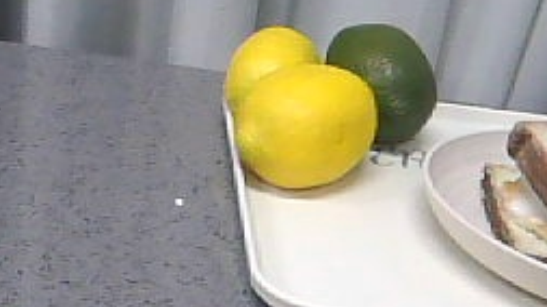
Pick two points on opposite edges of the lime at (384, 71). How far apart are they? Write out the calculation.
Physical span ≈ 7.2 cm
Edges: (356, 26), (420, 129)
Span in pixels = √((420 - 356)² + (129 - 26)²) = 121 px
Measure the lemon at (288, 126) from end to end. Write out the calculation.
Physical span ≈ 7.4 cm
Edges: (234, 126), (375, 126)
Span in pixels = 375 - 234 = 141 px
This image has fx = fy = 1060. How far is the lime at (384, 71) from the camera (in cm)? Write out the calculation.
Distance from the camera = focal length · physical span / span in pixels = 1060 · 7.2 / 121 = 63.1 cm
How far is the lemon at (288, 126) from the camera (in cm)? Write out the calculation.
Distance from the camera = focal length · physical span / span in pixels = 1060 · 7.4 / 141 = 55.6 cm
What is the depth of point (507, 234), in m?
0.524
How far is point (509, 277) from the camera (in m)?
0.496
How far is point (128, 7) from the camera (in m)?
0.718
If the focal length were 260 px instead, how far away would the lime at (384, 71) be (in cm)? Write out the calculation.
Distance from the camera = focal length · physical span / span in pixels = 260 · 7.2 / 121 = 15.5 cm
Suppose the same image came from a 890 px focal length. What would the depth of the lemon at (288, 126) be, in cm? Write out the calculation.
Distance from the camera = focal length · physical span / span in pixels = 890 · 7.4 / 141 = 46.7 cm
